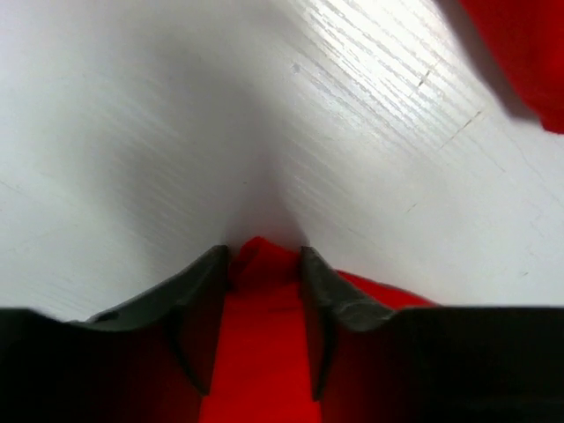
Question: Work out how much farther the point at (100, 266) lies from the camera than the point at (258, 158) does. Measure in centimetres. Reply in plain English.
Answer: Estimated 2.3 cm.

Question: How far is the point at (209, 77) from me, looking through this camera in centimetres? Reply in plain English.
Answer: Looks like 11.6 cm.

Question: what is distance of the point at (257, 32) to the camera
Measure in centimetres. Reply in plain English.
Answer: It's about 11.0 cm away.

Question: how much farther is the point at (65, 298) compared to the point at (380, 153)
Measure in centimetres. Reply in plain English.
Answer: It's 3.1 cm deeper.

Question: The point at (320, 106) — depth in centimetres? Reply in plain English.
Answer: Roughly 12.1 cm.

Question: The point at (65, 298) and the point at (380, 153): distance in centimetres? Reply in plain English.
Answer: Roughly 15.4 cm.

Question: Could you tell me how far apart the point at (100, 266) and the point at (258, 158) really are in centimetres? Reply in plain English.
Answer: My estimate is 8.7 cm.

